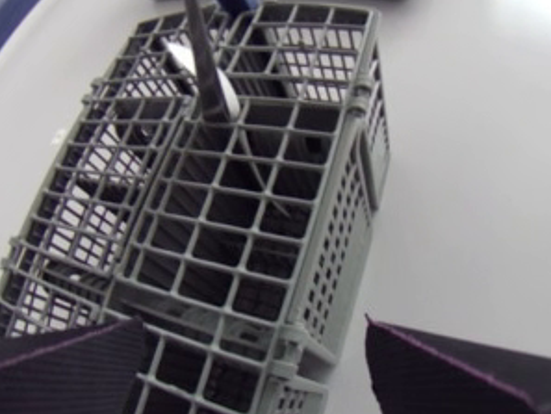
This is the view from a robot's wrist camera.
What's the depth of the spot at x=524, y=294 in this frame?
1) 0.365 m
2) 0.214 m
2
What depth would a depth sensor at the camera report for the spot at x=208, y=147?
1) 0.187 m
2) 0.453 m
3) 0.120 m
4) 0.291 m
1
The spot at x=407, y=349 is how far from the camera?
1) 0.045 m
2) 0.138 m
3) 0.079 m
3
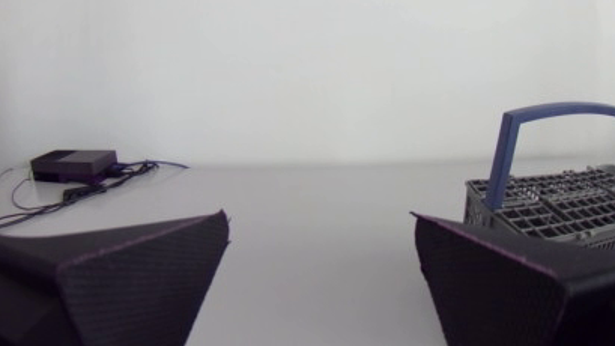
What's the depth of the basket at x=569, y=202 in this frame?
1) 0.263 m
2) 0.521 m
1
What depth would a depth sensor at the camera report for the spot at x=492, y=285?
1) 0.173 m
2) 0.055 m
3) 0.098 m
2
The spot at x=387, y=286 is how far from the camera?
1) 3.048 m
2) 1.515 m
3) 0.753 m
4) 0.375 m
4
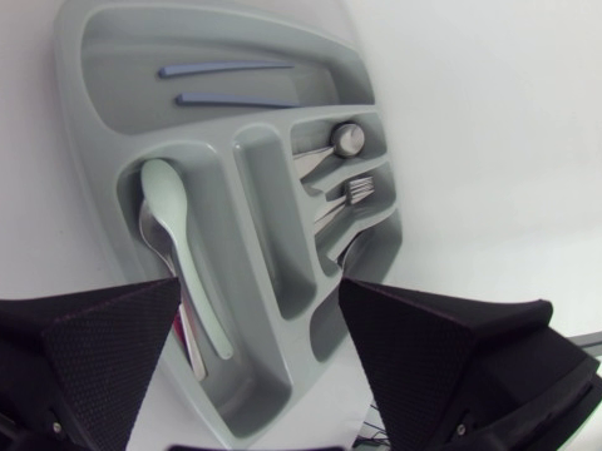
What's the depth of the pale green spoon at x=171, y=214 in this frame?
1) 0.041 m
2) 0.128 m
3) 0.227 m
4) 0.073 m
2
What depth would a depth sensor at the camera report for the spot at x=289, y=370?
1) 0.180 m
2) 0.122 m
1
The spot at x=439, y=191 is how far from the camera?
1) 0.610 m
2) 0.292 m
1
